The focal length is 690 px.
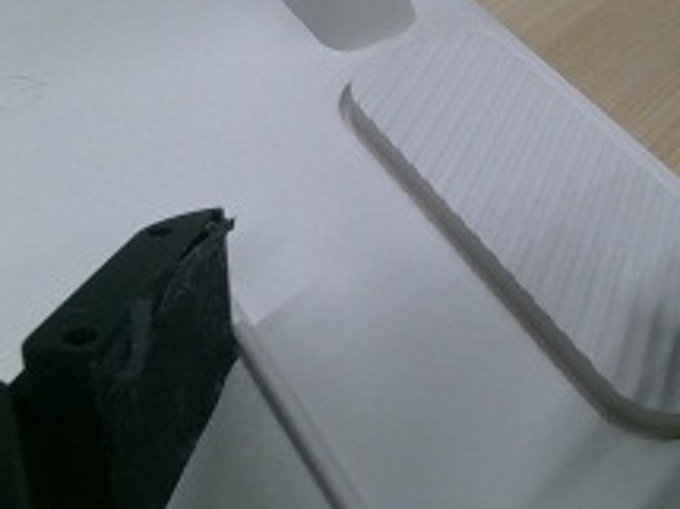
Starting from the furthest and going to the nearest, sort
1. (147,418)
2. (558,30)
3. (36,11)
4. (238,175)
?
(558,30) → (36,11) → (238,175) → (147,418)

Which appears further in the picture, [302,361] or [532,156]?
[532,156]

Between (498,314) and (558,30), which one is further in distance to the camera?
(558,30)

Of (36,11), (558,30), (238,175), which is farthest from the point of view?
(558,30)

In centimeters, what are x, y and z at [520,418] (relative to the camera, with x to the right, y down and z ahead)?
(2.7, 2.5, 10.2)

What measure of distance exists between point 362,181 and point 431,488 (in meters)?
0.055

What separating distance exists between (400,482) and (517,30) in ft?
0.413

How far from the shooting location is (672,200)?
11.2 centimetres

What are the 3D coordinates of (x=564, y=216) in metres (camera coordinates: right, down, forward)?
(0.040, -0.007, 0.119)

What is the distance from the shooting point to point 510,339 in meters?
0.109

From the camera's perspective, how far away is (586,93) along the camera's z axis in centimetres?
16.2

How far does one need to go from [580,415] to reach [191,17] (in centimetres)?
11.2

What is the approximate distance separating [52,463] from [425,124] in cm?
9.0

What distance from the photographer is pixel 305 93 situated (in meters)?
0.137

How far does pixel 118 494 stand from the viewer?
0.214ft

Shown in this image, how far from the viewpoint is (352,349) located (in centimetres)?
10.8

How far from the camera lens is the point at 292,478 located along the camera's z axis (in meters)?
0.087

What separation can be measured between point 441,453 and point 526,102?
73 millimetres

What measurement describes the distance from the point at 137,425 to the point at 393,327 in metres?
0.050

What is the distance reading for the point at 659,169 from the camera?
117 mm

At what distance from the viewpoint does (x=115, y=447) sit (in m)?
0.065

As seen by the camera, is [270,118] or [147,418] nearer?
[147,418]

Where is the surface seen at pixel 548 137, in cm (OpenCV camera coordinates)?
(4.1, -2.3, 13.0)
